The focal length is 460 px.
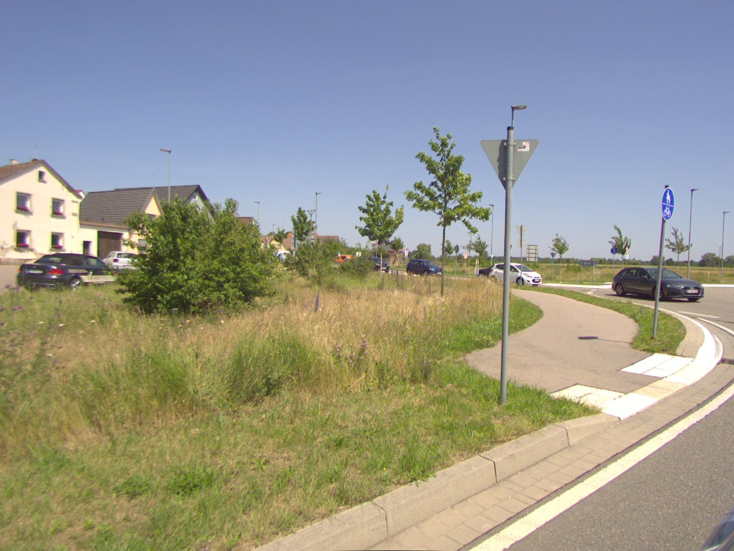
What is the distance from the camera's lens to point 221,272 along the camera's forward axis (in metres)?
9.14

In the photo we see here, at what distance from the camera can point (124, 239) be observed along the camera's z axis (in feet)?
30.9

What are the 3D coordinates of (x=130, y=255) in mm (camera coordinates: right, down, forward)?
(-4835, -406, 9614)

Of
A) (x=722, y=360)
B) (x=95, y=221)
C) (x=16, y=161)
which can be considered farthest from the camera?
(x=95, y=221)

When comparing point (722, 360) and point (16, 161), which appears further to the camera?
point (16, 161)

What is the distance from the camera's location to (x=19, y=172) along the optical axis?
116 ft

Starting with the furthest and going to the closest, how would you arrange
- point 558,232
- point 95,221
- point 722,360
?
1. point 558,232
2. point 95,221
3. point 722,360

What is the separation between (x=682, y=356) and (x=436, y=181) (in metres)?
10.8

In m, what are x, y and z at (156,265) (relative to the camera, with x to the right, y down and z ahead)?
(-4.36, -0.21, 9.71)

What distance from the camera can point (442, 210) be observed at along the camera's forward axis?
16226 mm

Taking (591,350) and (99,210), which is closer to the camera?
(591,350)

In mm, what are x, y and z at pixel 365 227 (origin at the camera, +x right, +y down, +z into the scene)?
(-39, -3104, 30902)

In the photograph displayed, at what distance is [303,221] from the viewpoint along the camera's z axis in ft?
141

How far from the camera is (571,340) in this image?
8.92 metres

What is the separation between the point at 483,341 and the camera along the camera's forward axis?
838 cm

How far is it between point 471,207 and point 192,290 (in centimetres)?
969

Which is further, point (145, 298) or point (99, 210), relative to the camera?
point (99, 210)

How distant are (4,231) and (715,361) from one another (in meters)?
42.4

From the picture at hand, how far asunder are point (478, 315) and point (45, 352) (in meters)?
9.03

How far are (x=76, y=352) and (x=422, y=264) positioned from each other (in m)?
38.1

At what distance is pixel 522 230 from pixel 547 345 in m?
21.5

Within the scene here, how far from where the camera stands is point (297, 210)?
4332cm

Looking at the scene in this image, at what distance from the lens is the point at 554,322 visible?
38.1 ft
